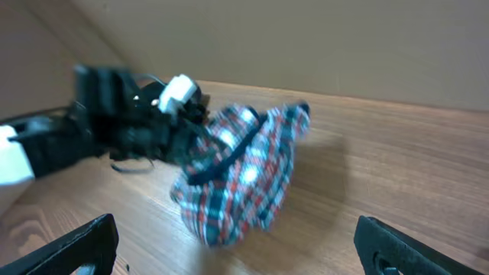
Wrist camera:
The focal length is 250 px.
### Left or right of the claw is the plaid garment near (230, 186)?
Left

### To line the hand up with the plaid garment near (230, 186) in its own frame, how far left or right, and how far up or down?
Left: 1.7 centimeters, down: 12.9 centimeters

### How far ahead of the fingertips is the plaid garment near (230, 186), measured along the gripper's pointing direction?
Around 20.4 centimeters

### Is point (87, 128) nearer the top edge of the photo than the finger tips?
Yes

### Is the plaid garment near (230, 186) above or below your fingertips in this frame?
Above

